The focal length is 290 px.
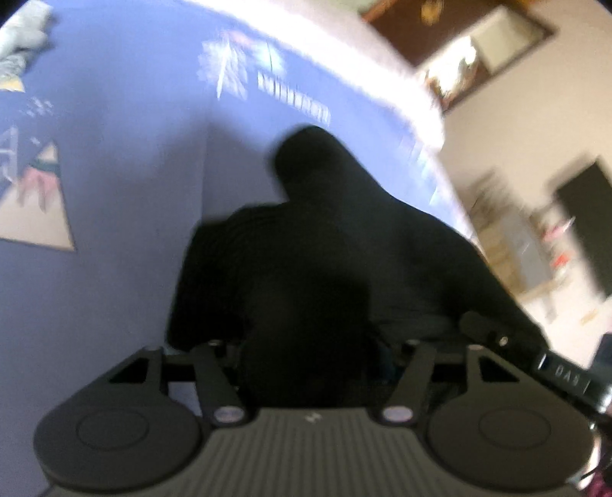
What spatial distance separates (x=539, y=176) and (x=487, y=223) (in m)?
0.487

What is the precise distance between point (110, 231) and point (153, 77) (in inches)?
9.10

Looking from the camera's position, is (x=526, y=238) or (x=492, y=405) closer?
(x=492, y=405)

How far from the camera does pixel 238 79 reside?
37.3 cm

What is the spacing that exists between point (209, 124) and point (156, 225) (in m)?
0.158

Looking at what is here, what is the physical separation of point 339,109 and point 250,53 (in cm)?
23.6

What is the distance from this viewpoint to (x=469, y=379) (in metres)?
0.068

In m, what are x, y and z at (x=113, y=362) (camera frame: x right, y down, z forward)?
(-0.129, 0.064, 0.141)

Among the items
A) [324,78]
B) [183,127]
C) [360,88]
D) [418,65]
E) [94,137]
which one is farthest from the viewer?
[418,65]

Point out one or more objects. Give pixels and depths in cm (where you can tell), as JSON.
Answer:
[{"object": "black pants", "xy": [344, 229]}, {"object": "grey crumpled garment", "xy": [23, 38]}, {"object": "blue printed bed sheet", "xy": [134, 172], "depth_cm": 20.5}]

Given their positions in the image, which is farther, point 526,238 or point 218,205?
point 526,238

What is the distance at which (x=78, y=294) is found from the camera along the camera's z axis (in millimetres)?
141

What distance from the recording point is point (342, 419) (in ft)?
0.188

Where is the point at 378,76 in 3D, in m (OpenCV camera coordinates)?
(0.198, -0.579, 0.731)

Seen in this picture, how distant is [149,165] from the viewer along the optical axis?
218 millimetres

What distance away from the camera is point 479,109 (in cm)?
163.1

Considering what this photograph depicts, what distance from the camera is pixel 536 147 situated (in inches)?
50.79

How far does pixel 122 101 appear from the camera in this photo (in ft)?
0.714
